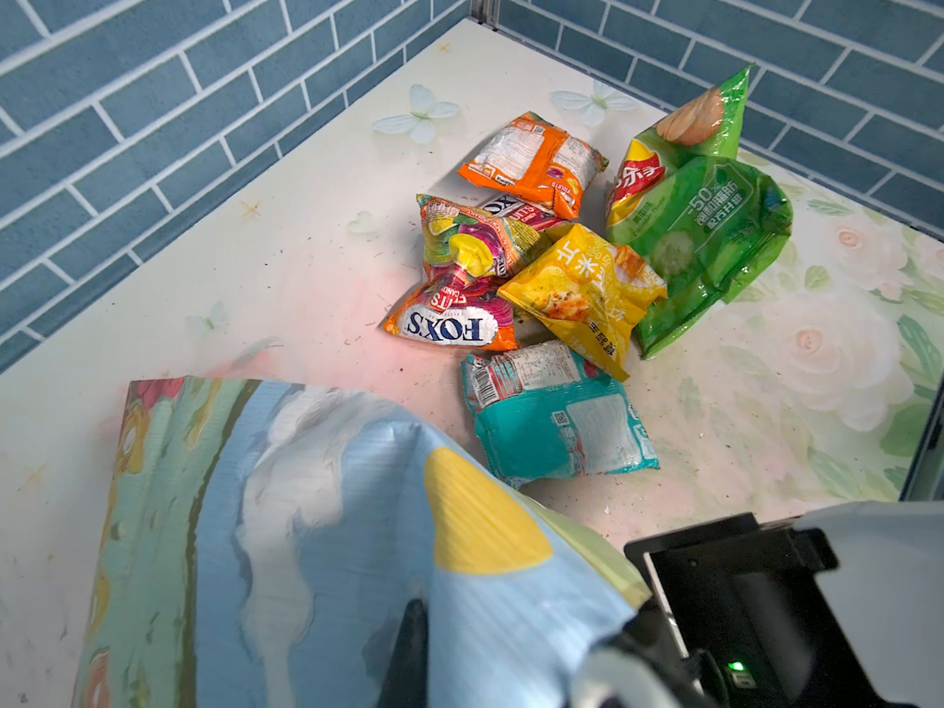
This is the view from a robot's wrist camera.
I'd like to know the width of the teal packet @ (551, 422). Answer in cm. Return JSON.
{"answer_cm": 13.9}
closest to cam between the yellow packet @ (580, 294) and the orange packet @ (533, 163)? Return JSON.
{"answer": "yellow packet"}
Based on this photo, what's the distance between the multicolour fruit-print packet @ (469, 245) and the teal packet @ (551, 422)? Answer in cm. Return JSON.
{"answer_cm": 15.9}
